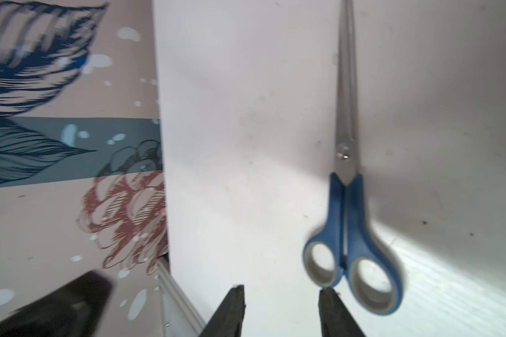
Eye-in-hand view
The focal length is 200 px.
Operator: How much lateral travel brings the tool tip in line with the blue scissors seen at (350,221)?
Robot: With respect to the gripper tips, the lateral displacement of the blue scissors seen at (350,221) is 4.1 centimeters right.
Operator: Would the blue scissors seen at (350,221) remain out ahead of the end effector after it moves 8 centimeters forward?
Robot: no
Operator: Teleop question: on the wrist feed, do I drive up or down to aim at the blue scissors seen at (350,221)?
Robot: In the wrist camera frame, the gripper points at the blue scissors seen at (350,221) by going up.
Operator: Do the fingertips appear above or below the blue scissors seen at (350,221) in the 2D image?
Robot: The fingertips appear below the blue scissors seen at (350,221) in the 2D image.
